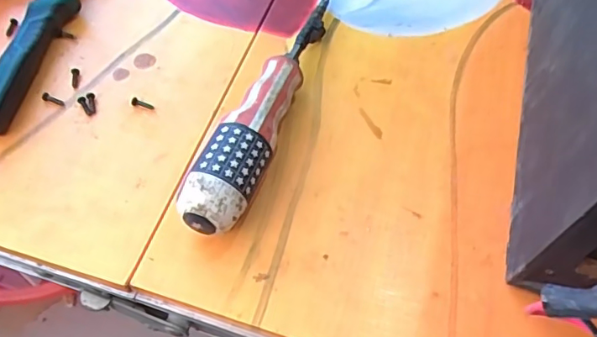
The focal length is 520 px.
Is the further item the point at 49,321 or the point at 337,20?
the point at 49,321

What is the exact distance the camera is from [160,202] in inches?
10.28

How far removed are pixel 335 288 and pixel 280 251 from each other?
0.03 m

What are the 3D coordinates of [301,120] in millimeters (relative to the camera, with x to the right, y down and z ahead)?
(1, -28, 299)

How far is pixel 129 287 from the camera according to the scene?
0.24m

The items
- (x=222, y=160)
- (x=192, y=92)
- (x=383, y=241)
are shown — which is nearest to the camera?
(x=222, y=160)

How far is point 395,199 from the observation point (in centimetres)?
27.6

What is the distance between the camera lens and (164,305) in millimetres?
247

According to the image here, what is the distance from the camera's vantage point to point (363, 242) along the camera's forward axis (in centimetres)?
26.1

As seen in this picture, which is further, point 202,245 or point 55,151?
point 55,151

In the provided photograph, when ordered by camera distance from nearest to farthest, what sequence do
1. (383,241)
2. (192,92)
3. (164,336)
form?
1. (383,241)
2. (192,92)
3. (164,336)

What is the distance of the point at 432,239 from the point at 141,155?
0.523ft

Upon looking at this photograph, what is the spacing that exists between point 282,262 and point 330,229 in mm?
31

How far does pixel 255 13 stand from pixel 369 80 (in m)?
0.09

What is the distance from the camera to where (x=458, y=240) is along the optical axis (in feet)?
0.88

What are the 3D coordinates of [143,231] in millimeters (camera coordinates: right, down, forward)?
(-77, 31, 254)

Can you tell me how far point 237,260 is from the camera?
25.0 cm

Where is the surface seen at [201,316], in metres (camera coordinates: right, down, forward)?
(-0.046, 0.070, 0.244)

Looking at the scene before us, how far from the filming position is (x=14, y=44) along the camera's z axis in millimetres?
295

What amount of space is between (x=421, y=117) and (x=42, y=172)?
8.42 inches

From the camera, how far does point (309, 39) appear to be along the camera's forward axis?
32.0 centimetres

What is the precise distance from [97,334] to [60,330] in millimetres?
54

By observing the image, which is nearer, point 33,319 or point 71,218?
point 71,218
